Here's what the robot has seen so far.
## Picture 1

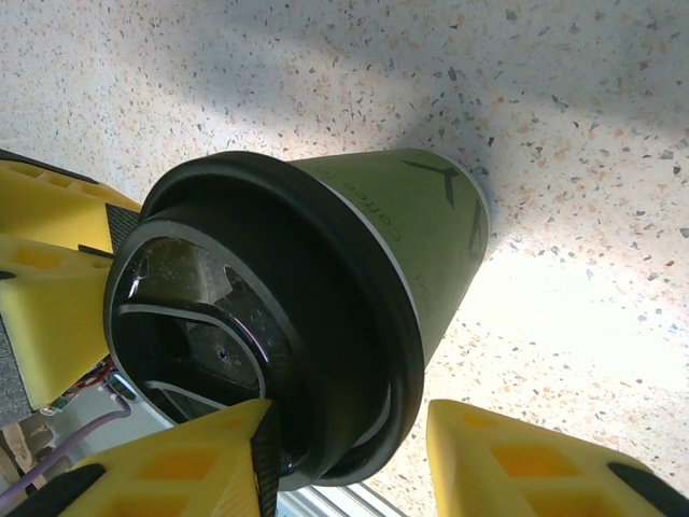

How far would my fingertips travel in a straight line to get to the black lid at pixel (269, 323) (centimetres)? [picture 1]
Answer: 3.0 centimetres.
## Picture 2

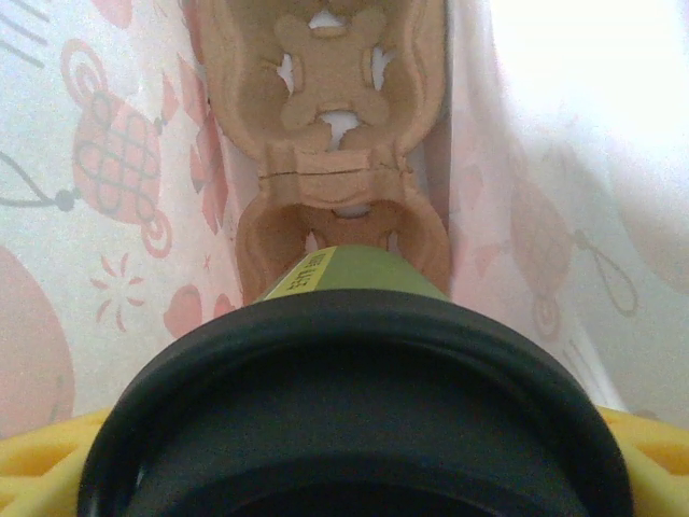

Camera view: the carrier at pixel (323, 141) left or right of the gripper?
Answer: Left.
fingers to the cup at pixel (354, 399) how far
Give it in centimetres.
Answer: 4.3 centimetres.
